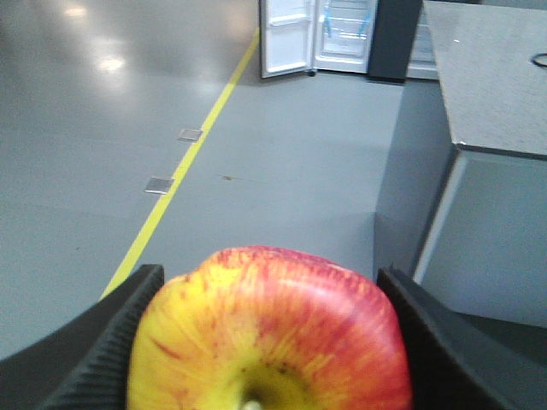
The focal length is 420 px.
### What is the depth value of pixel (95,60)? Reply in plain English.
In this image, the depth of pixel (95,60) is roughly 307.6 cm.

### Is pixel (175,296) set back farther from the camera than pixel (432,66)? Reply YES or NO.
NO

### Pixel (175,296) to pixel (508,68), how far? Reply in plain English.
In the real scene, pixel (175,296) and pixel (508,68) are separated by 109.0 cm, point to point.

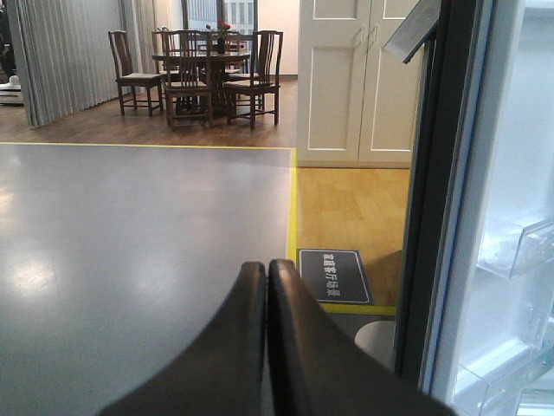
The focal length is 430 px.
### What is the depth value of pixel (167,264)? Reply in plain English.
In this image, the depth of pixel (167,264) is roughly 198.8 cm.

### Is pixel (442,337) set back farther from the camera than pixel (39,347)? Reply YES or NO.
NO

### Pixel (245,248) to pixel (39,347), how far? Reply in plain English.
In the real scene, pixel (245,248) and pixel (39,347) are separated by 97.0 cm, point to point.

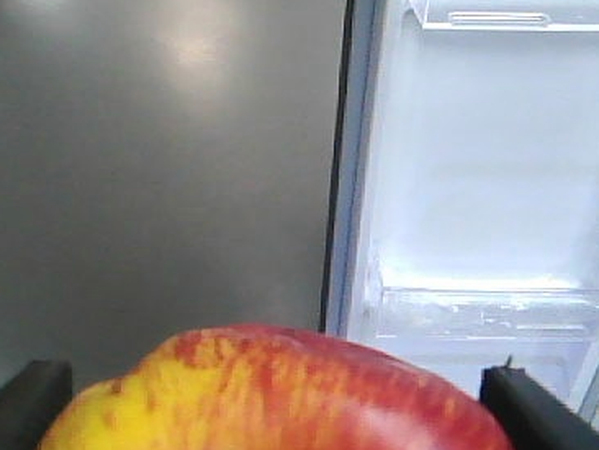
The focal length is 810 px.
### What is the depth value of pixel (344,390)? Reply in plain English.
In this image, the depth of pixel (344,390) is roughly 9.4 cm.

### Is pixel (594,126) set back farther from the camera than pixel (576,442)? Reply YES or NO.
YES

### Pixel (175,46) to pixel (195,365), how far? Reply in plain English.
In the real scene, pixel (175,46) and pixel (195,365) are separated by 273.5 cm, point to point.

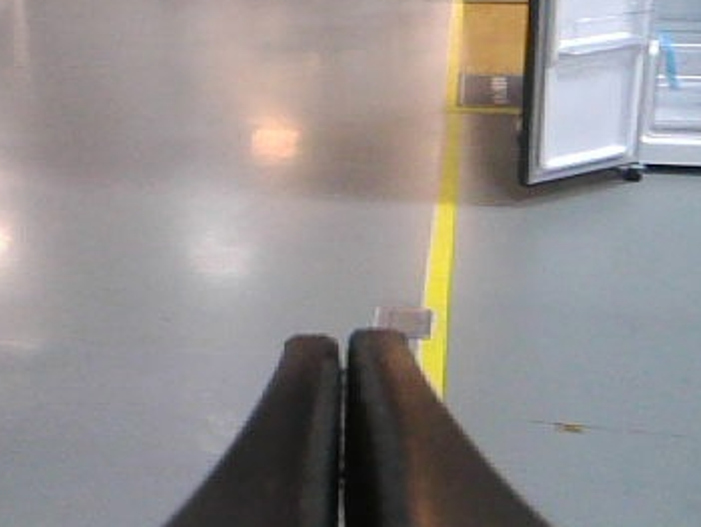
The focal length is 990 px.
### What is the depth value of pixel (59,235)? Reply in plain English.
In this image, the depth of pixel (59,235) is roughly 237.6 cm.

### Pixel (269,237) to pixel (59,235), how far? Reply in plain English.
In the real scene, pixel (269,237) and pixel (59,235) are separated by 50.7 cm, point to point.

